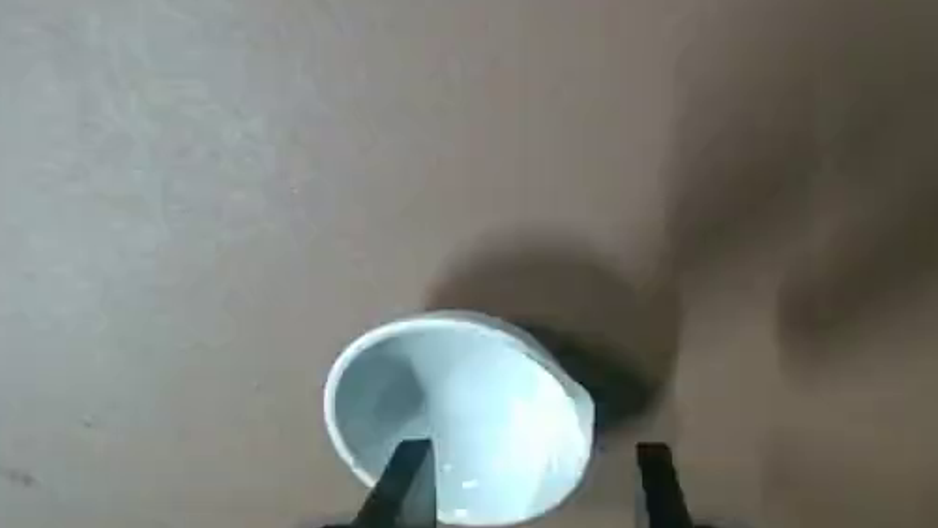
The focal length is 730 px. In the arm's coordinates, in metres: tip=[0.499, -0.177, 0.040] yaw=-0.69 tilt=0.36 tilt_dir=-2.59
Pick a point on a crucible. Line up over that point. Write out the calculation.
Crucible: at (508, 424)
Where the gripper would land: (550, 416)
Gap right in the image ≈ -0.012 m
Gap up in the image ≈ -0.010 m
Image right, in the arm's axes = (cos(yaw), sin(yaw)) = (cos(-0.69), sin(-0.69)) = (0.771, -0.637)
Image up, in the arm's axes = (-sin(yaw), cos(yaw)) = (0.637, 0.771)
Move = gap right * image right + gap up * image up = -0.012 * (0.771, -0.637) + (-0.010) * (0.637, 0.771) = (-0.016, 0.000) m
Target = tip + move = (0.499, -0.177) + (-0.016, 0.000) = (0.483, -0.177) m
Distance to move = sqrt((-0.016)^2 + 0.000^2) = 0.016 m
Lined up to begin with (within 0.02 m)? 0.016 < 0.02, so yes
